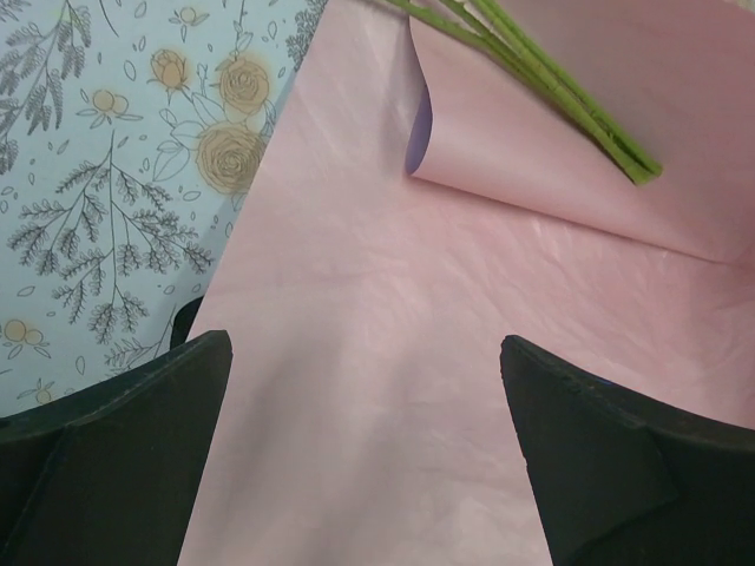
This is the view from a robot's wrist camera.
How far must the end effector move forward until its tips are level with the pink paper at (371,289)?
9.7 centimeters

